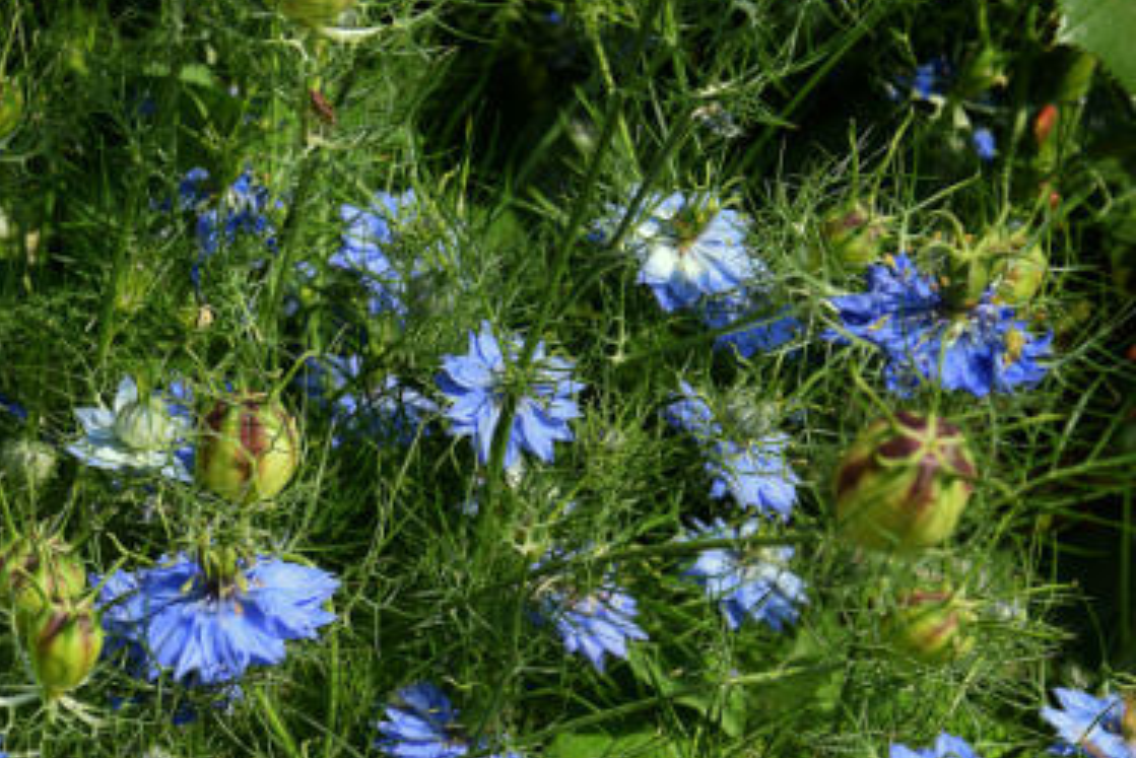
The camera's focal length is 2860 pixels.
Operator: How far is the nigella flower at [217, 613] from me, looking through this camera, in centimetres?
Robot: About 50.4 centimetres from the camera.
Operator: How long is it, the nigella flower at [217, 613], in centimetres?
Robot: Around 3.9 centimetres long.
